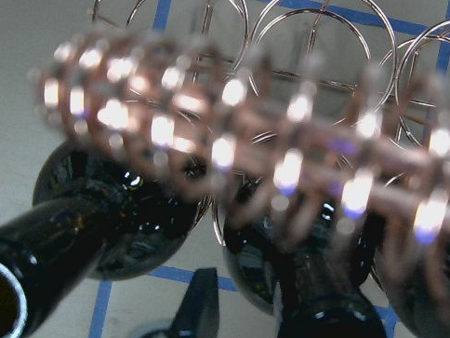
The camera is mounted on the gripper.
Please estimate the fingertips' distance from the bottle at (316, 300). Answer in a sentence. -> The gap between the jaw tips and the bottle at (316, 300) is about 1.7 in.
